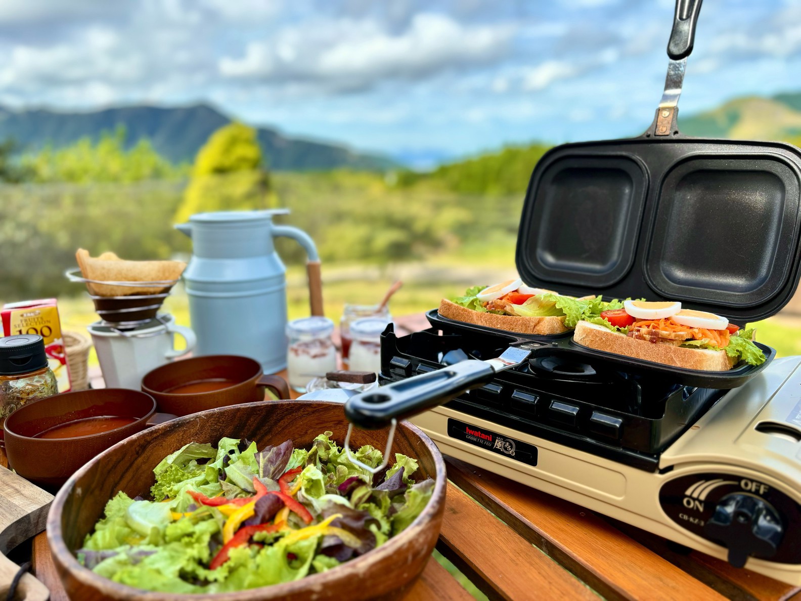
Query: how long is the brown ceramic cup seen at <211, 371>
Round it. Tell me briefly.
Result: around 6 inches
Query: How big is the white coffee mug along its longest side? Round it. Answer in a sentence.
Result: It's about 5 inches long.
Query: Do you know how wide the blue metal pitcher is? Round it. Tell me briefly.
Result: Around 7 inches, I'd say.
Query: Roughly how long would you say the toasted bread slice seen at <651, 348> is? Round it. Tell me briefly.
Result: Somewhere around 6 inches.
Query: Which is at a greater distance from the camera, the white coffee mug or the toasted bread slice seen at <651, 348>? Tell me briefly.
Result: Looks like the white coffee mug.
